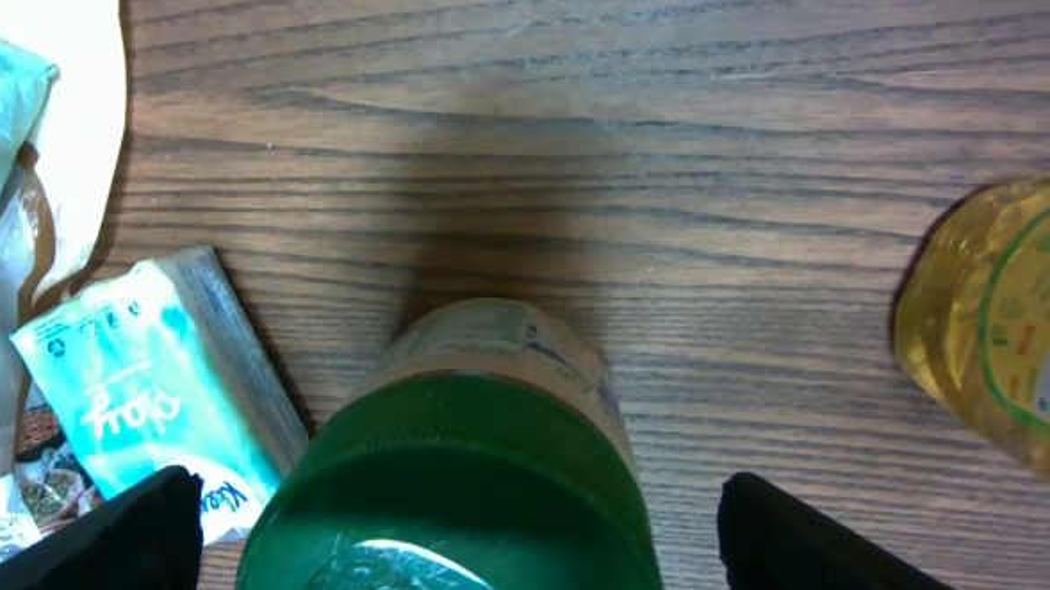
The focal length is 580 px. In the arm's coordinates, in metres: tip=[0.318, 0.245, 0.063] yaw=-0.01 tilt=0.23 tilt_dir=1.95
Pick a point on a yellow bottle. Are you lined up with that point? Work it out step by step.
Yellow bottle: pixel (972, 311)
Going straight down, the gripper lands at: (473, 500)
Offset right in the image ~ 0.103 m
Offset up in the image ~ 0.024 m
Image right, in the arm's axes = (cos(yaw), sin(yaw)) = (cos(-0.01), sin(-0.01)) = (1.000, -0.010)
Image up, in the arm's axes = (-sin(yaw), cos(yaw)) = (0.010, 1.000)
Move = offset right * image right + offset up * image up = 0.103 * (1.000, -0.010) + 0.024 * (0.010, 1.000) = (0.103, 0.023) m
New position = tip + move = (0.318, 0.245) + (0.103, 0.023) = (0.421, 0.268) m
Distance to move = sqrt(0.103**2 + 0.023**2) = 0.106 m
Lined up (within 0.02 m)? 0.106 >= 0.02, so no
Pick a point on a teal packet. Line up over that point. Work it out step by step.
Teal packet: pixel (145, 355)
Going straight down, the gripper lands at: (473, 500)
Offset right in the image ~ -0.087 m
Offset up in the image ~ 0.006 m
Image right, in the arm's axes = (cos(yaw), sin(yaw)) = (cos(-0.01), sin(-0.01)) = (1.000, -0.010)
Image up, in the arm's axes = (-sin(yaw), cos(yaw)) = (0.010, 1.000)
Move = offset right * image right + offset up * image up = -0.087 * (1.000, -0.010) + 0.006 * (0.010, 1.000) = (-0.087, 0.007) m
New position = tip + move = (0.318, 0.245) + (-0.087, 0.007) = (0.231, 0.252) m
Distance to move = sqrt((-0.087)**2 + 0.007**2) = 0.087 m
Lined up before moving (within 0.02 m)? 0.087 >= 0.02, so no
